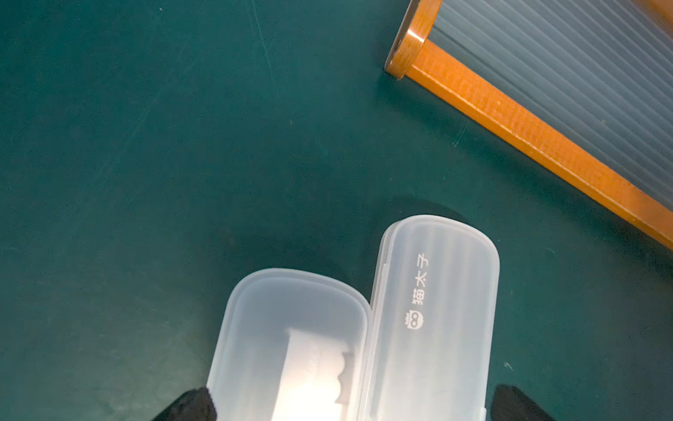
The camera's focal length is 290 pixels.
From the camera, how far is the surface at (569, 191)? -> 20.5 centimeters
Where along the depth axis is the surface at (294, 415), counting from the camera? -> 13.5 centimeters
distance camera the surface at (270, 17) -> 17.2 centimeters
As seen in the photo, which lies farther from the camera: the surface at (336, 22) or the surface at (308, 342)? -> the surface at (336, 22)
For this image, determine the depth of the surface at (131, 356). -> 13.6 centimeters
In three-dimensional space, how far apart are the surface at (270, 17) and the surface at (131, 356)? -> 17.7 centimeters
